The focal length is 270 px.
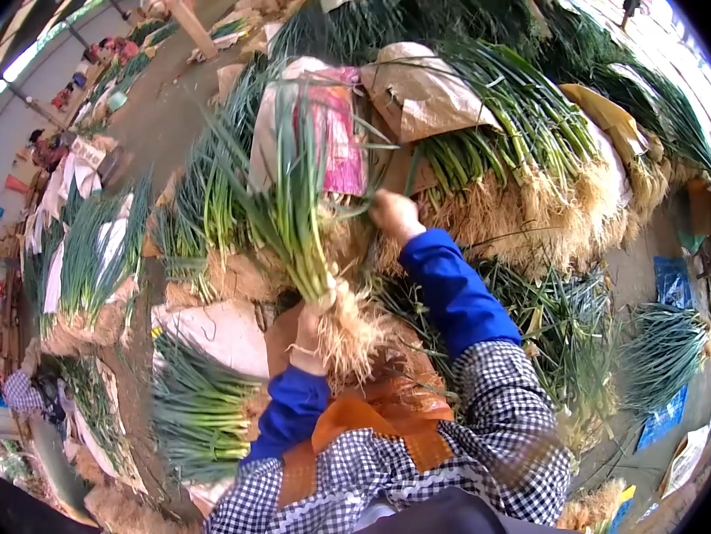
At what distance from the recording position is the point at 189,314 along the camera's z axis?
1016 millimetres

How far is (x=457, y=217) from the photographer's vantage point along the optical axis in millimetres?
541

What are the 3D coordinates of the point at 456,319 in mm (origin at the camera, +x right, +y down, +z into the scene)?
(153, 78, 387)

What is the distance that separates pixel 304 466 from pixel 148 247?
5.061 feet

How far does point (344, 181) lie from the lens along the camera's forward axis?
592mm

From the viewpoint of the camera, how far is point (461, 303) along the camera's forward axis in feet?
1.269

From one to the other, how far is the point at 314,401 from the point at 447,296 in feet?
0.884

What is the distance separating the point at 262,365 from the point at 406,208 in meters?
0.762

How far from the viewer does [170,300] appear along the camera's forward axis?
3.128ft

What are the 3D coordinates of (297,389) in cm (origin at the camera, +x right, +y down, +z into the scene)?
(-9.0, 19.0, 38.8)

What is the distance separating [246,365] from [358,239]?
0.693 meters

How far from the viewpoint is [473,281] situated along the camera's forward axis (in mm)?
400

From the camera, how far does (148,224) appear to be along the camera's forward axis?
1.283 m

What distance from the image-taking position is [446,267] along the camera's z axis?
16.91 inches

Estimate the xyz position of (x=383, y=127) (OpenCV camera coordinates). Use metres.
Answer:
(0.078, -0.370, 0.658)

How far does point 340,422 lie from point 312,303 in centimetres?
18.7

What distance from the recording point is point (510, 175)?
0.477 metres
